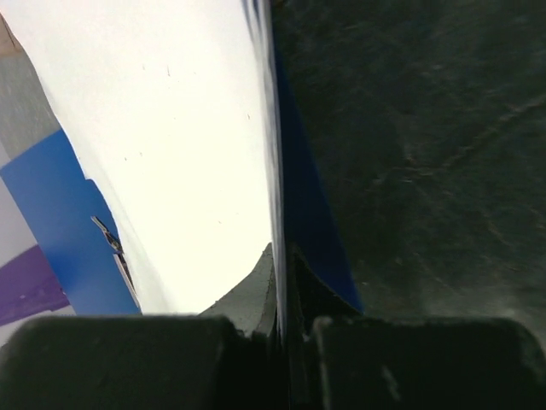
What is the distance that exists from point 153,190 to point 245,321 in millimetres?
152

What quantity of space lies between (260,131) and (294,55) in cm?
3.2

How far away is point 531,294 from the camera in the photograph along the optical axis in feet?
0.288

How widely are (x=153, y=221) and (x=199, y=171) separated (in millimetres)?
67

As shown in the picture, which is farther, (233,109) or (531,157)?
(233,109)

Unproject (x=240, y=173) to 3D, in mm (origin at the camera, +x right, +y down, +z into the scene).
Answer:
(-13, -13, 152)

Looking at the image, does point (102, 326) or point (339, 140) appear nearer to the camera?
point (102, 326)

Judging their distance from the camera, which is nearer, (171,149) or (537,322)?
(537,322)

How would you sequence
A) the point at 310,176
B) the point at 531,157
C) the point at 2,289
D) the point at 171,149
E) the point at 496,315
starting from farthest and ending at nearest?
the point at 2,289, the point at 171,149, the point at 310,176, the point at 496,315, the point at 531,157

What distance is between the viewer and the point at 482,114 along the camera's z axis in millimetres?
80

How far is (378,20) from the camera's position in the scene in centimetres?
8.8

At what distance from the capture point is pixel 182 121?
0.537 ft

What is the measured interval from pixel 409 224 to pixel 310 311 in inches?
1.79

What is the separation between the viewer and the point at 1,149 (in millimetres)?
738

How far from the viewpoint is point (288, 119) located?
0.124m

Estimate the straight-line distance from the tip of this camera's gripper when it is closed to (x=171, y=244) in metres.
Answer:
0.095

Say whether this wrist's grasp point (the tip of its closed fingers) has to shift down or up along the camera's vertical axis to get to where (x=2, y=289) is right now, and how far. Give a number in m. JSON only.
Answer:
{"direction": "down", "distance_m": 0.112}

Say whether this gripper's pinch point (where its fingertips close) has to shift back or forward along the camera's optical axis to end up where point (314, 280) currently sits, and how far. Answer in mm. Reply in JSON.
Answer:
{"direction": "back", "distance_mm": 50}

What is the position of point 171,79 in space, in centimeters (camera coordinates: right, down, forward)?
(-4.2, -5.3, 15.6)

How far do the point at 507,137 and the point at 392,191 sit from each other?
0.034 m

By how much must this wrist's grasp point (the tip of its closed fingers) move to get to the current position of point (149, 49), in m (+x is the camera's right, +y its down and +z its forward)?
(-0.056, -0.083, 0.008)

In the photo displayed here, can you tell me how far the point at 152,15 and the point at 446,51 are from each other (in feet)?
0.378

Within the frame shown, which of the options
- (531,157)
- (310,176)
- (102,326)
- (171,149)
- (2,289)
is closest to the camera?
(102,326)

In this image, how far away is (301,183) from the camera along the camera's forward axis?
132 millimetres

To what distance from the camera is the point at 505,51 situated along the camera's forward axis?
0.072 metres

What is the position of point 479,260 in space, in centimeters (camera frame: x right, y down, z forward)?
(5.4, 1.4, 9.4)

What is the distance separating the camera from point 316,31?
10.2cm
